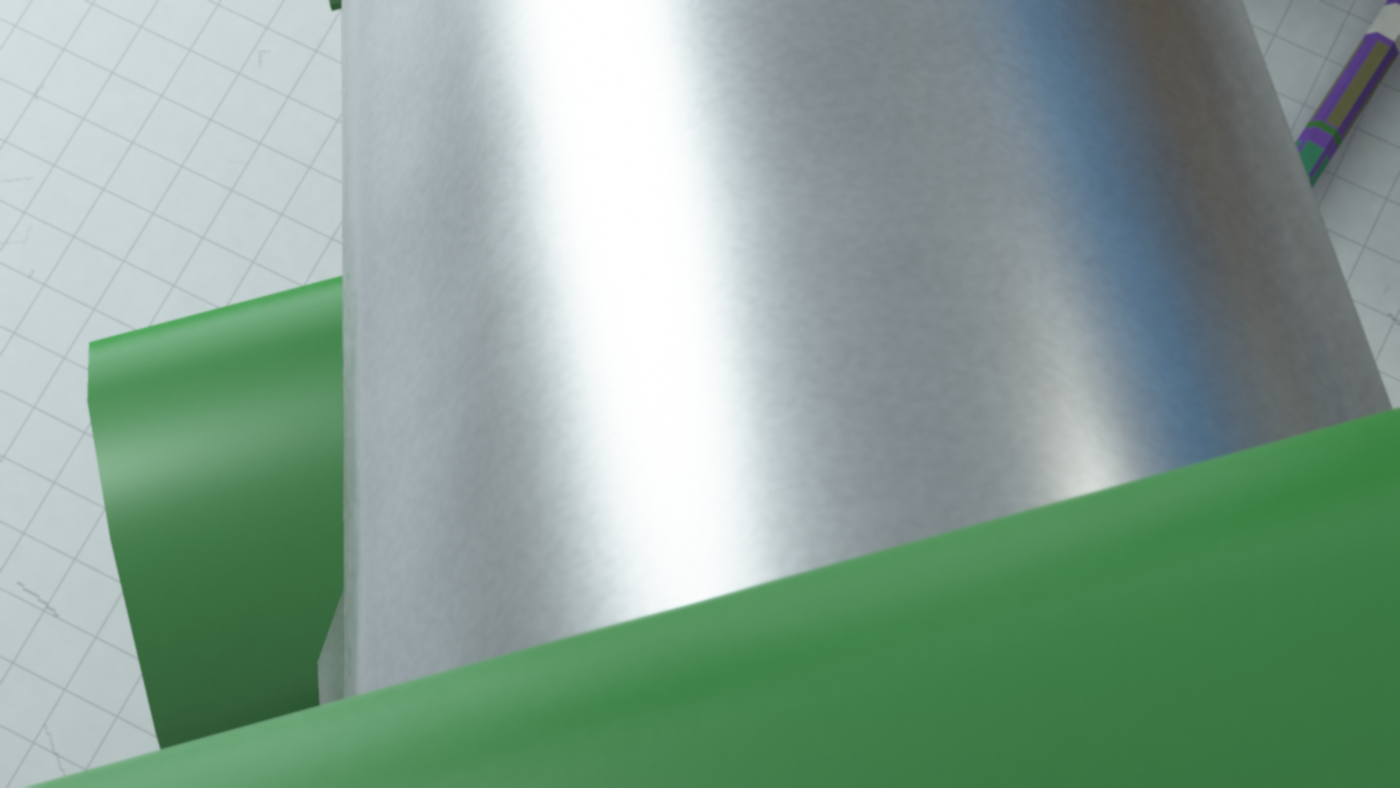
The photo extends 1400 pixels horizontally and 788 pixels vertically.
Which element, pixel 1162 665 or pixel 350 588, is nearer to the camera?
pixel 1162 665

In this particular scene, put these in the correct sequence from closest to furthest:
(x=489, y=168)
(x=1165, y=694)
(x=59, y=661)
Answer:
(x=1165, y=694)
(x=489, y=168)
(x=59, y=661)

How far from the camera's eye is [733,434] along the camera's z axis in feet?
0.647

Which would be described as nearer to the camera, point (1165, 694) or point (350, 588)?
point (1165, 694)

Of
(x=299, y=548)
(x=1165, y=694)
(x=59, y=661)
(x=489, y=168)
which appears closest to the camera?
(x=1165, y=694)

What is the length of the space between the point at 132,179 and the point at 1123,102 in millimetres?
440

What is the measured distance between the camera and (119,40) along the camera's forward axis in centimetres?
65.1

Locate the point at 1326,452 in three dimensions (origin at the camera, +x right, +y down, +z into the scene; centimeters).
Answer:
(3.7, 0.3, 18.2)

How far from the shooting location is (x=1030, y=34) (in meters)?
0.229

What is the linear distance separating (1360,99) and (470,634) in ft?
1.540

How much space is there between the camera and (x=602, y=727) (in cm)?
16.9

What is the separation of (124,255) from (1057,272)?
0.451m

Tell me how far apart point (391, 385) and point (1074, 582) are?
0.238 feet

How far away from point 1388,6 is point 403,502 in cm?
46.7

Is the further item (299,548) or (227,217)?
(227,217)

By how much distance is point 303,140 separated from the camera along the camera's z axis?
0.644 m

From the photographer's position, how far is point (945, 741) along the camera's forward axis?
6.29 inches

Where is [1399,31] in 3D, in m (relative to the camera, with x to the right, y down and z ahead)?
(0.144, -0.075, 0.644)

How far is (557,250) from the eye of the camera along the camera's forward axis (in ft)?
0.719

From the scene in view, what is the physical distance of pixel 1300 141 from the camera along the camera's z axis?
63.8 cm

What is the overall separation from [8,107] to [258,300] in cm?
25.9

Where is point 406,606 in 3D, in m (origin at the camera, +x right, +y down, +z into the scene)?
(-0.020, 0.014, 0.212)

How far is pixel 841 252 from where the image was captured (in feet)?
0.682
